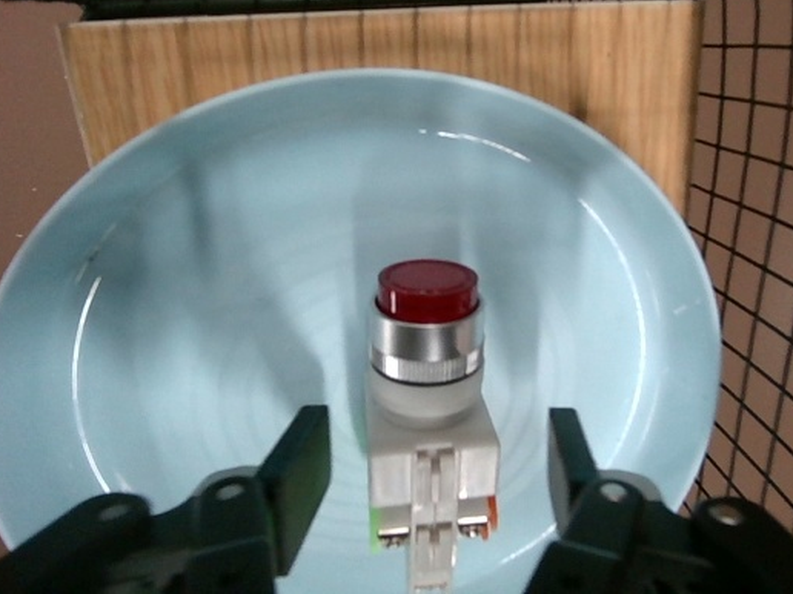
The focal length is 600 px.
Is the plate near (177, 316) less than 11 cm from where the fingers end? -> Yes
